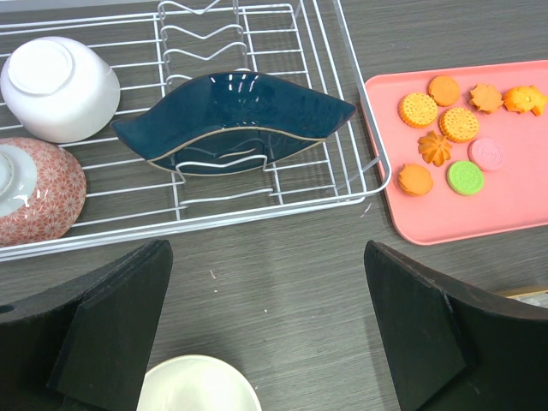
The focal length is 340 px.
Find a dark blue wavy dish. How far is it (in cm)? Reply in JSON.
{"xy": [219, 119], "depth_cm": 25.3}
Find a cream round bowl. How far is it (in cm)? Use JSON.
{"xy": [60, 87], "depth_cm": 30.9}
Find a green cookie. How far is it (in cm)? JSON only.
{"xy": [465, 175], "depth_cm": 39.9}
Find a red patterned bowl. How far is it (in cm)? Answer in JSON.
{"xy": [43, 180], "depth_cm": 29.7}
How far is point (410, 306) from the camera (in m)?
0.102
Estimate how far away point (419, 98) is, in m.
0.420
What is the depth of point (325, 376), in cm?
33.3
